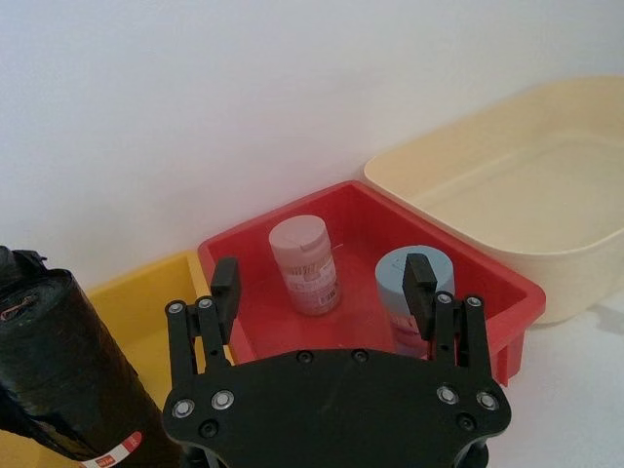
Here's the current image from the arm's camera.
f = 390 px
How much does the pink jar at pixel <305, 263> measure along its longest side, in m? Roughly is fine.

0.09 m

Can I get the width of the pink jar at pixel <305, 263>, in m? Roughly is fine.

0.05 m

I need to know which of the pink jar at pixel <305, 263> and the blue-lidded jar at pixel <390, 277> is farther from the camera.

the pink jar

